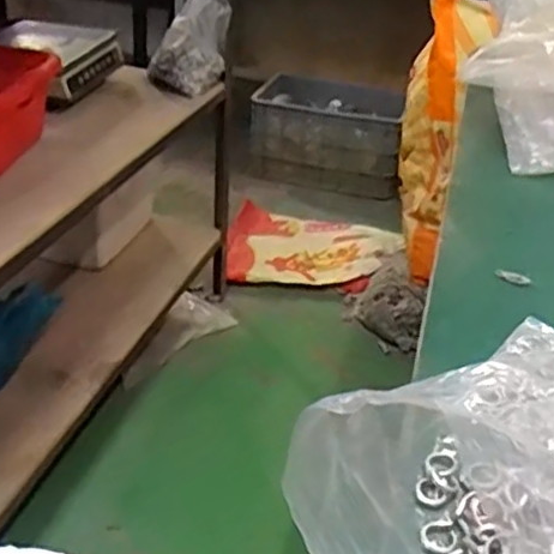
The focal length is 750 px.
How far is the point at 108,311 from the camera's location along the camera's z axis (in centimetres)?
152.6

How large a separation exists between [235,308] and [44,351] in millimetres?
653

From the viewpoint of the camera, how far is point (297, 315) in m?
1.97

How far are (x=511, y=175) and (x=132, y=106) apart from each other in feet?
2.58

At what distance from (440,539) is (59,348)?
1.07 meters

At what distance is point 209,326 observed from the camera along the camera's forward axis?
1.89 meters

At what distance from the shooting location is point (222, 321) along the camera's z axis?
1.93 m

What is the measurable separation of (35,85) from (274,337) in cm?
98.9

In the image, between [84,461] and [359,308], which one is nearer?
[84,461]

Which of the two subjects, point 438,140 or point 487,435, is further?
point 438,140

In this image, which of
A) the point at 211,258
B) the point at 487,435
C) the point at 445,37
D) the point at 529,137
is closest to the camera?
the point at 487,435

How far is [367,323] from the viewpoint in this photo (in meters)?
1.84

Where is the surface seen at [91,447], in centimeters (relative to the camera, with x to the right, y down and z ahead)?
(-39.5, 36.4, 158.8)

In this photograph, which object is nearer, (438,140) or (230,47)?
(438,140)

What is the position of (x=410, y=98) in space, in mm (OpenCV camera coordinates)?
(309, -412, 1748)

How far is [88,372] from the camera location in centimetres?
139.9

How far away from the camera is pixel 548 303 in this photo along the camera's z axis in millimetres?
781

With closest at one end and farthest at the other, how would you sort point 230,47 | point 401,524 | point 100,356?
point 401,524 < point 100,356 < point 230,47

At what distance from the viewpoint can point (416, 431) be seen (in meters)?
0.56

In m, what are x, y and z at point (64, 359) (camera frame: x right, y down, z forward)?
(-0.409, 0.158, 1.431)

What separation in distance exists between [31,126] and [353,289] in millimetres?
1031

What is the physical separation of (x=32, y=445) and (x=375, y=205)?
1575mm

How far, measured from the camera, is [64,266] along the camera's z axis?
1.61 meters
